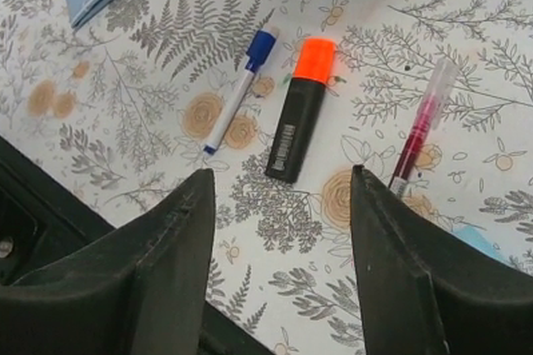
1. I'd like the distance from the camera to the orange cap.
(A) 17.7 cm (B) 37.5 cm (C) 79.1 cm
B
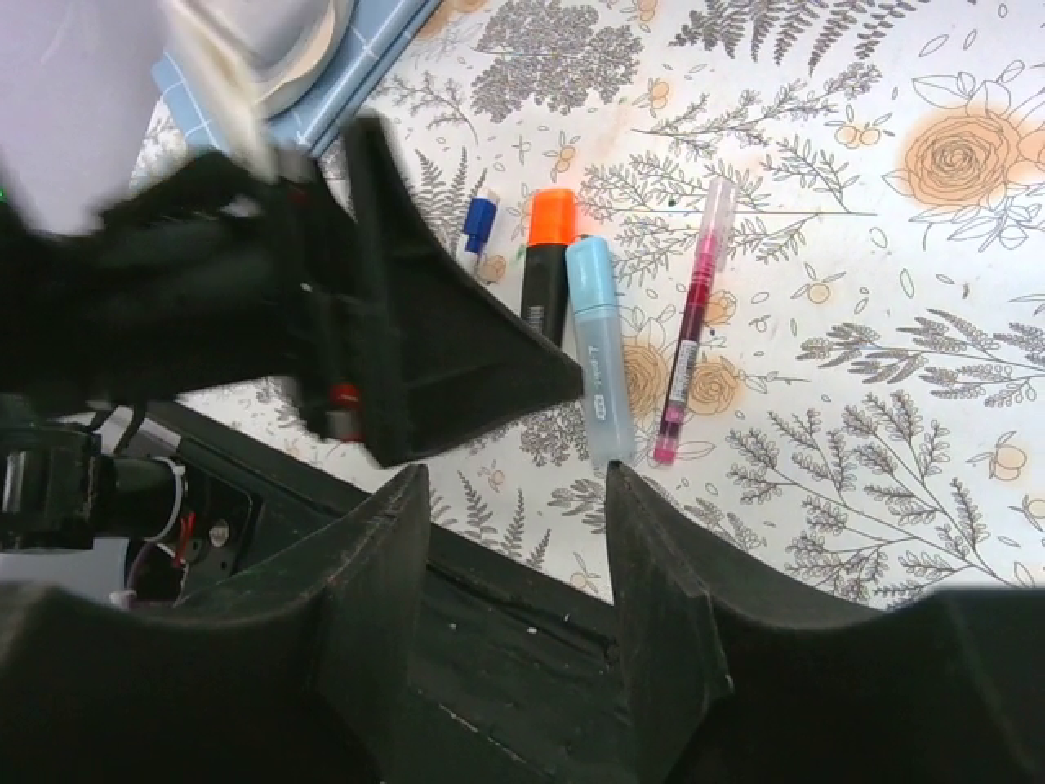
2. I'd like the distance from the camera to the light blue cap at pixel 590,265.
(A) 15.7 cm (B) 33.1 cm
B
